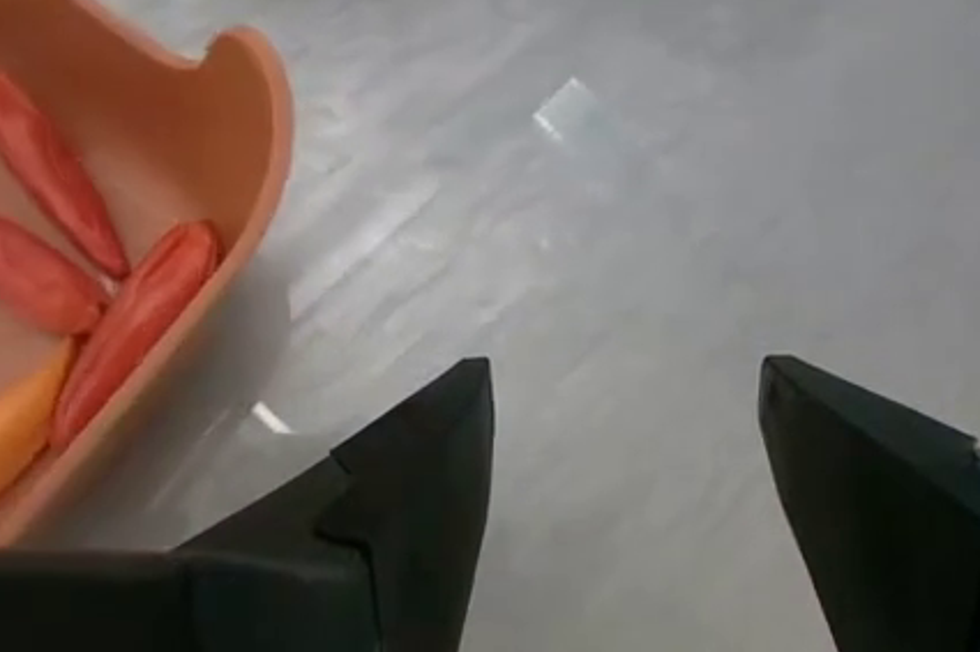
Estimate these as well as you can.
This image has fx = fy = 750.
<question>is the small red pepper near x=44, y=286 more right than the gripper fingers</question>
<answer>no</answer>
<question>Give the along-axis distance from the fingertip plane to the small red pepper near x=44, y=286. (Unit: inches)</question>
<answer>2.3</answer>
